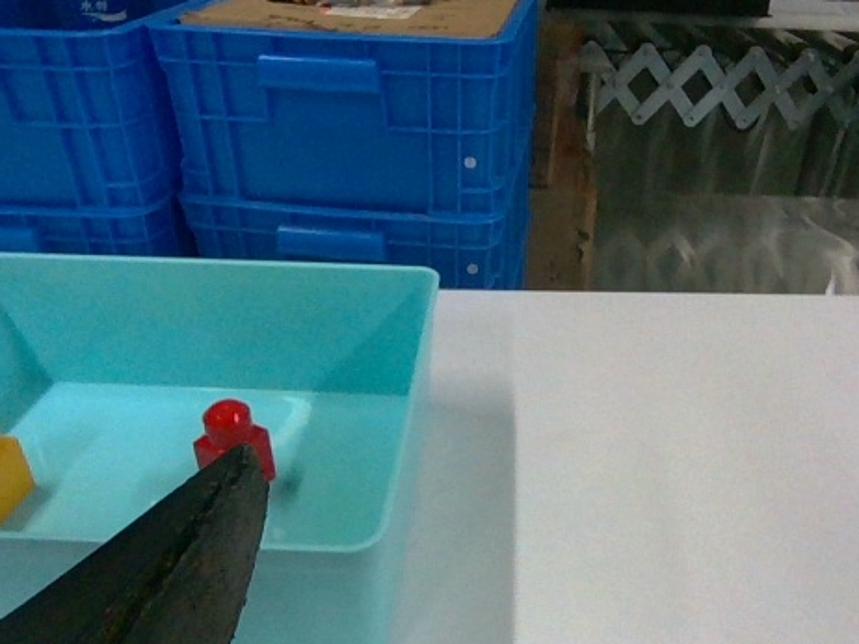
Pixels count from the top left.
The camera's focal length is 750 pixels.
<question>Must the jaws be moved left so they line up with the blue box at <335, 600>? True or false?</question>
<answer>True.</answer>
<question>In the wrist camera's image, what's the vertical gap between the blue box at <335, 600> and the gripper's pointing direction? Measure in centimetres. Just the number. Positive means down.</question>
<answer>+18</answer>
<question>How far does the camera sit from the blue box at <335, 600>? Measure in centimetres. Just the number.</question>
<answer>30</answer>
